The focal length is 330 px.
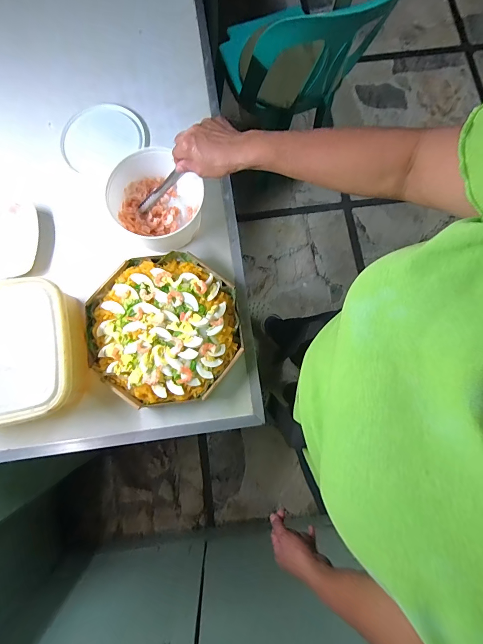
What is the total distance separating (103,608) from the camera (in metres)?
0.830

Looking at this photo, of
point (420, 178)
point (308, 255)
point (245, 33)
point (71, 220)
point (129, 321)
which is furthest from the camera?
point (308, 255)

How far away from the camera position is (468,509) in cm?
18.6

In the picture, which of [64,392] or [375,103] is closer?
[64,392]

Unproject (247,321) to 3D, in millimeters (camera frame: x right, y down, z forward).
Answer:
(15, -13, 1283)

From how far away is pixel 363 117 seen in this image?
1.450m

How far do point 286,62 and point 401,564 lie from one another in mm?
1235

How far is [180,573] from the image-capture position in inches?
38.59

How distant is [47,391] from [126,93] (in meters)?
0.601

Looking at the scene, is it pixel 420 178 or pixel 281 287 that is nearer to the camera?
pixel 420 178

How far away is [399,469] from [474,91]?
6.158 ft

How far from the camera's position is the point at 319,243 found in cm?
135.6

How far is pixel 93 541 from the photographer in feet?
3.672

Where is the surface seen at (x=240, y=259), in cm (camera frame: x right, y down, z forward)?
(-0.6, -12.5, 61.8)

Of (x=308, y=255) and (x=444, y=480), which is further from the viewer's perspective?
(x=308, y=255)

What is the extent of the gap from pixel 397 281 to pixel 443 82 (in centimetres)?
176.6

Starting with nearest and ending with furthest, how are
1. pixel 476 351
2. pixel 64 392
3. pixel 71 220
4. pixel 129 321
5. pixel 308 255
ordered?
1. pixel 476 351
2. pixel 64 392
3. pixel 129 321
4. pixel 71 220
5. pixel 308 255

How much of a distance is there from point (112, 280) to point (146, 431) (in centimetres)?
26.6

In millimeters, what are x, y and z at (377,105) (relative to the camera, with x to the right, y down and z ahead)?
(601, -981, 1436)

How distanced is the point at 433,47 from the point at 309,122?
2.272 ft

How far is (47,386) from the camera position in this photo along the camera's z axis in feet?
1.524

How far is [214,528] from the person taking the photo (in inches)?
46.15

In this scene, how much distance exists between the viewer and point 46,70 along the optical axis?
0.649 meters
